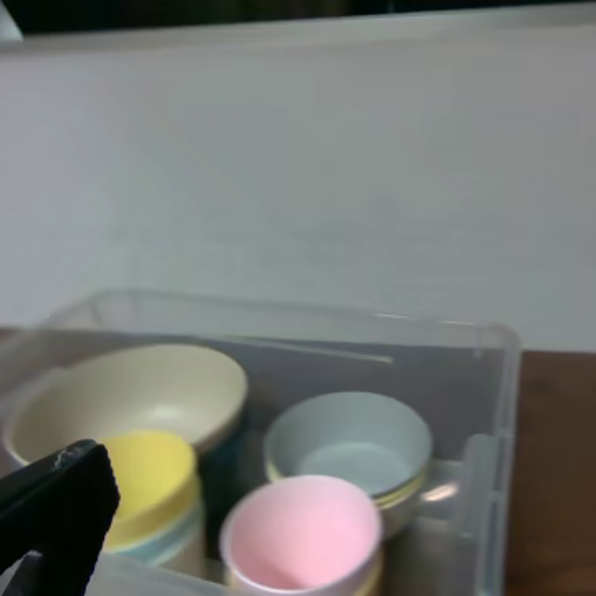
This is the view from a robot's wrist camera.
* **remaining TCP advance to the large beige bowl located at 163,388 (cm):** 31
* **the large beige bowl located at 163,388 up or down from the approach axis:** down
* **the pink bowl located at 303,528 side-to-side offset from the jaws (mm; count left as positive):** +31
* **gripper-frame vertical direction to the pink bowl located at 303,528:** down
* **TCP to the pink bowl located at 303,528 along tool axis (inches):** 5
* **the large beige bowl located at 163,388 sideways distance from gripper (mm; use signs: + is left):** +174
